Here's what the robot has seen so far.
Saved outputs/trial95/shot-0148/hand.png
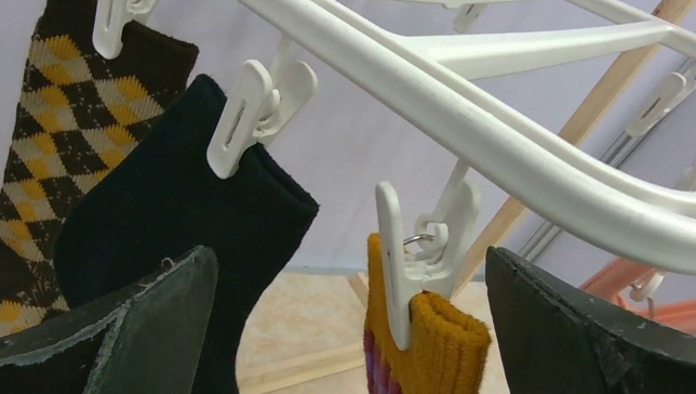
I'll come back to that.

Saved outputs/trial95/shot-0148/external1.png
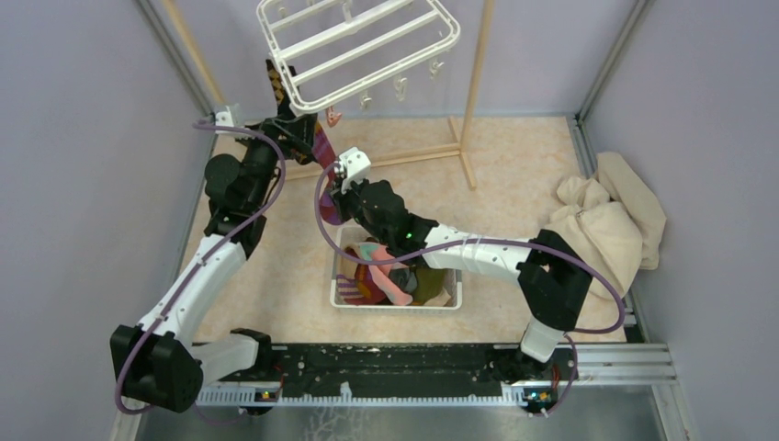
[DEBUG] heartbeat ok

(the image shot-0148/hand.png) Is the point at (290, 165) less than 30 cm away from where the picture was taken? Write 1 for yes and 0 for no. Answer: 0
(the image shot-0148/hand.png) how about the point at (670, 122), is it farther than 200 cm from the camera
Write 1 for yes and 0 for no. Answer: 0
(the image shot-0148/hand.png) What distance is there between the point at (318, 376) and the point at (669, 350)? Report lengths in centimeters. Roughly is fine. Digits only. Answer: 55
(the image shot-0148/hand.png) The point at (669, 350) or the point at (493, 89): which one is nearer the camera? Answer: point at (669, 350)
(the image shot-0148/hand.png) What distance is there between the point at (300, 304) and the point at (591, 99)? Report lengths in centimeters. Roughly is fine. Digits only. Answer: 45
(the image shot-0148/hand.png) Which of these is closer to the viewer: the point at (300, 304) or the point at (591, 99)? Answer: point at (591, 99)
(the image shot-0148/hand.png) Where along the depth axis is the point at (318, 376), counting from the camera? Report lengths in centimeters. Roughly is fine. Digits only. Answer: 57
